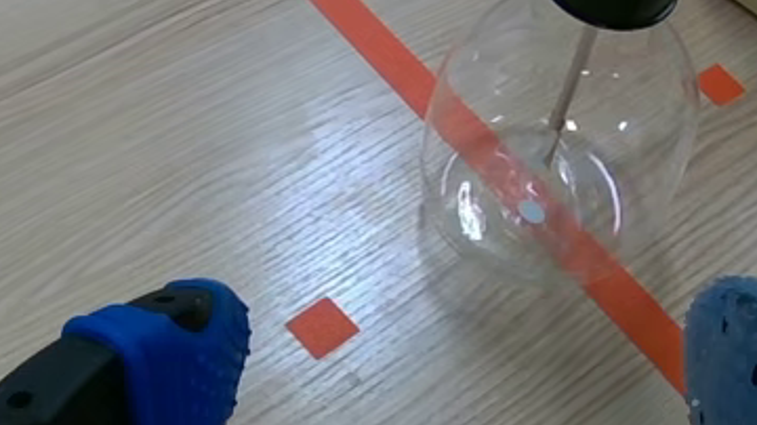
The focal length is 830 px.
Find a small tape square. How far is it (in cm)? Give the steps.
Location: (320, 327)
Opposite edges: (307, 307), (338, 347)
Span in pixels = √((338 - 307)² + (347 - 307)²) = 51 px
Physical span ≈ 1.9 cm
Depth = focal length · physical span / span in pixels = 830 · 1.9 / 51 = 30.9 cm
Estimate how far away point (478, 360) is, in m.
0.303
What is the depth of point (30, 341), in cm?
29.8
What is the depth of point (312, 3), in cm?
38.8
